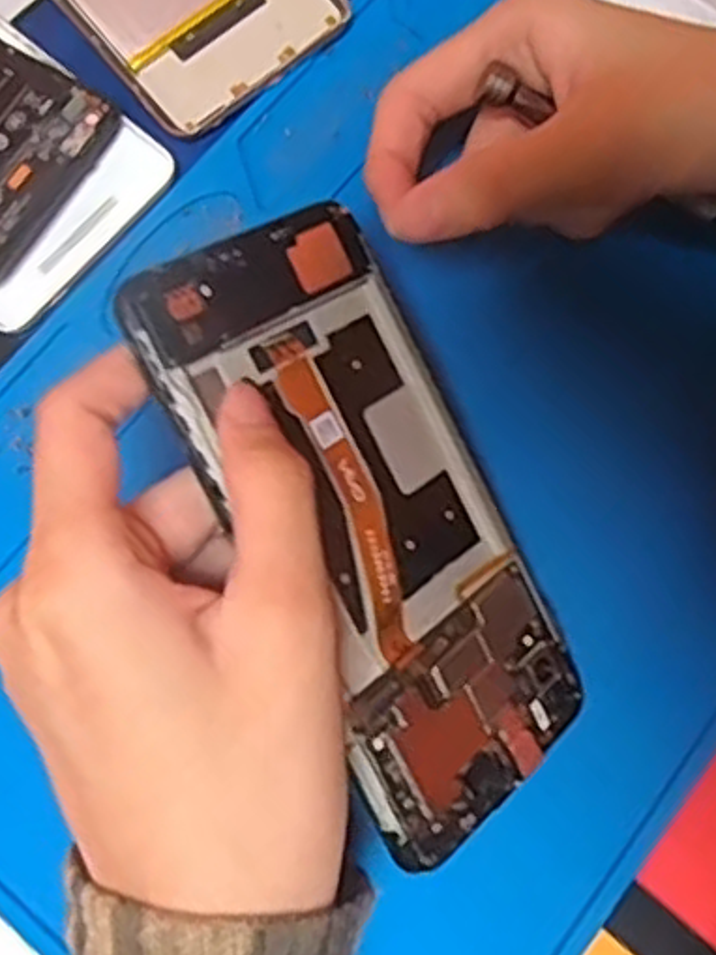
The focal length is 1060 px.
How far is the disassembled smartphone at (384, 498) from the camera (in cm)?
25.6
